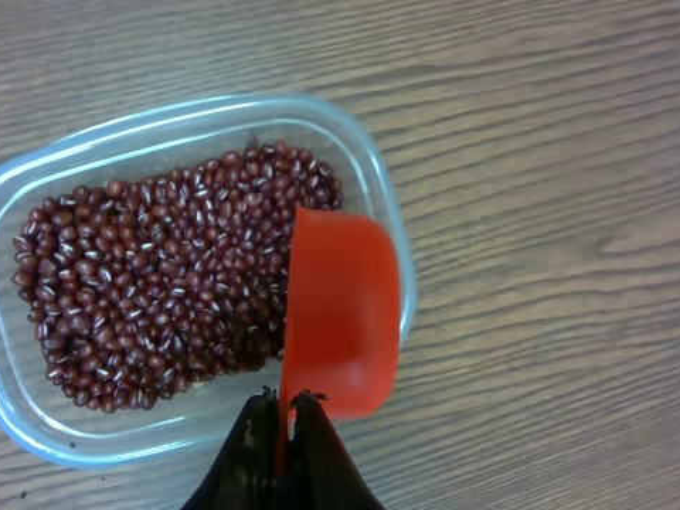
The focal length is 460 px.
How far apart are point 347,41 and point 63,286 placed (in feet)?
0.61

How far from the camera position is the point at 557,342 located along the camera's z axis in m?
0.27

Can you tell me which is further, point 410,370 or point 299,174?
point 410,370

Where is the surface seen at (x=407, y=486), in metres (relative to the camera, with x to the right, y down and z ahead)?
(0.036, 0.126, 0.254)

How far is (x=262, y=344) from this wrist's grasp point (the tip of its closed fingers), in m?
0.11

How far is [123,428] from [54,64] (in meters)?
0.18

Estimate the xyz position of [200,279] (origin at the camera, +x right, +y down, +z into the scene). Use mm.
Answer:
(-60, 11, 193)

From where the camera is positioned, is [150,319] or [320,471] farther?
[150,319]

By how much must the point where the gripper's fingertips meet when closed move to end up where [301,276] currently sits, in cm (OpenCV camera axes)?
(0.0, -2.9, 1.9)

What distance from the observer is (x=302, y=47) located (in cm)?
24.1

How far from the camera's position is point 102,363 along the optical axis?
177 millimetres

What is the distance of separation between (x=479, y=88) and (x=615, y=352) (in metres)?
0.17

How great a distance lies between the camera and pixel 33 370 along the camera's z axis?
0.16 m

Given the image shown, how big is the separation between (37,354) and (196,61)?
0.516 feet

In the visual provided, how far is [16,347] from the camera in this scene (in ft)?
0.51

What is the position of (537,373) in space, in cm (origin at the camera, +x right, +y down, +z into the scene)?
(11.0, 6.7, 27.0)

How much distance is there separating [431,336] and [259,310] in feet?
0.34

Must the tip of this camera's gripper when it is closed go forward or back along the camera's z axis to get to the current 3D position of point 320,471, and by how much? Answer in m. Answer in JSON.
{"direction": "back", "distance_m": 0.031}

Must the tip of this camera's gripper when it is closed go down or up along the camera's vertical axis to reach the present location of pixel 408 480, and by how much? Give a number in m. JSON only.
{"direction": "down", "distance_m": 0.088}

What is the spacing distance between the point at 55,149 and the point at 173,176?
48 mm

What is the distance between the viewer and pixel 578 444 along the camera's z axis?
0.28 m

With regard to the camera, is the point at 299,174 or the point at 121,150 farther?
the point at 299,174

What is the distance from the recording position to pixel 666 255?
288 millimetres

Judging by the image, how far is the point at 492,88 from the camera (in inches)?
10.39

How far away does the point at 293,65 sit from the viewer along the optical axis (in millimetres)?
240

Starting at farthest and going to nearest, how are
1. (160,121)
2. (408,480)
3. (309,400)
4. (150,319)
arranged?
(408,480), (150,319), (160,121), (309,400)

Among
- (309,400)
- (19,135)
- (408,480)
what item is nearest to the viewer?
(309,400)
